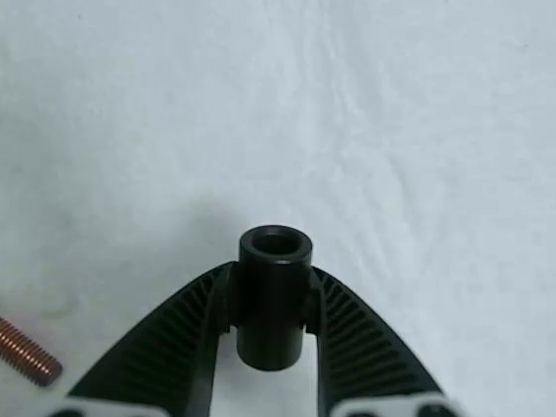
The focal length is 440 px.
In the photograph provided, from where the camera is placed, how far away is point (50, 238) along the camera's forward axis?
15.8 centimetres

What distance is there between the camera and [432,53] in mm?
150

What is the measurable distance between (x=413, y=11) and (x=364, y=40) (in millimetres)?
19

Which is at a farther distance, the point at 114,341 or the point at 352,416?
the point at 114,341

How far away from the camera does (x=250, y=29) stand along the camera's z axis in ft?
0.513

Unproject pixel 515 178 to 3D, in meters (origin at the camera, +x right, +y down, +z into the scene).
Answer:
(0.078, -0.010, 0.146)

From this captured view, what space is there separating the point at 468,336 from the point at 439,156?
6.0 cm

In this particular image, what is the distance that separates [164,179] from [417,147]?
87 millimetres

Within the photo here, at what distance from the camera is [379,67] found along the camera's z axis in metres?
0.152

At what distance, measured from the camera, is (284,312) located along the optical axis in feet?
0.404

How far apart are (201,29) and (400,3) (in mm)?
69

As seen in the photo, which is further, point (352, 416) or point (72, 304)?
point (72, 304)

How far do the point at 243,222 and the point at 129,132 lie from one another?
5.1cm

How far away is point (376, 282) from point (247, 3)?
10.6 centimetres

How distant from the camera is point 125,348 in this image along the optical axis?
0.096 m

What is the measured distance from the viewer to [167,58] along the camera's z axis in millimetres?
158

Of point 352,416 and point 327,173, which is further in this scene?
point 327,173

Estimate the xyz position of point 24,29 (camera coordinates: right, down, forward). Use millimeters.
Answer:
(-92, -65, 164)

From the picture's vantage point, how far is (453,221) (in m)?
0.147

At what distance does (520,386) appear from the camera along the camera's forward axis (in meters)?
0.142

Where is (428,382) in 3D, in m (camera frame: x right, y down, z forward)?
(0.029, 0.034, 0.086)
